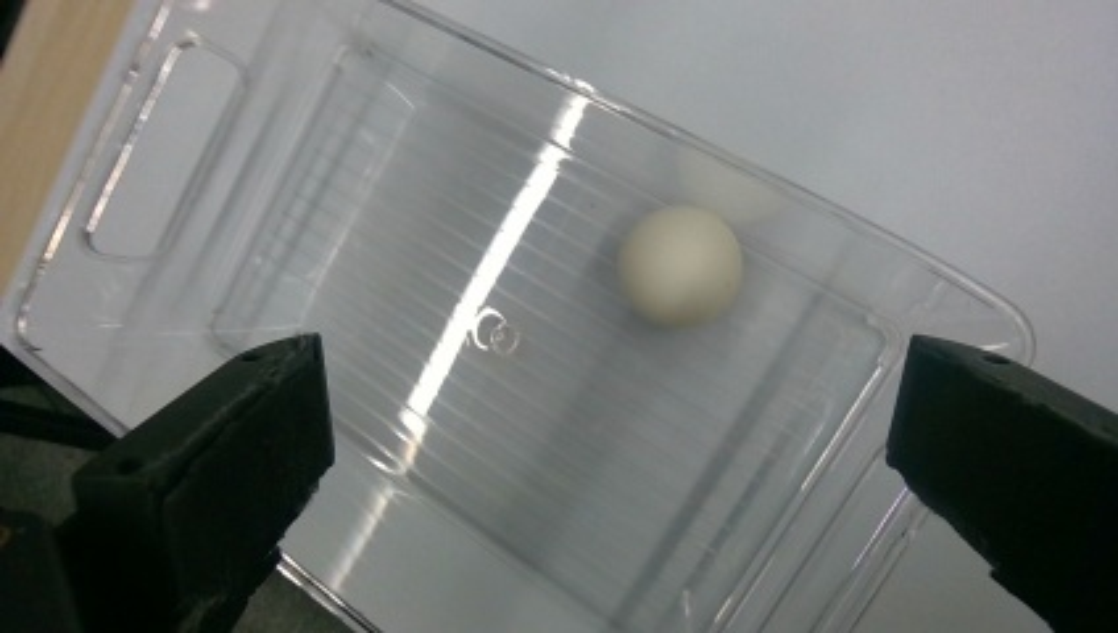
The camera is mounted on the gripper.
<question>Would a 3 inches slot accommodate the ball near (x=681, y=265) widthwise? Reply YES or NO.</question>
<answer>YES</answer>
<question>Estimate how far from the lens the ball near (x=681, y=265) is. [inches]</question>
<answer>It's 7.6 inches away.</answer>
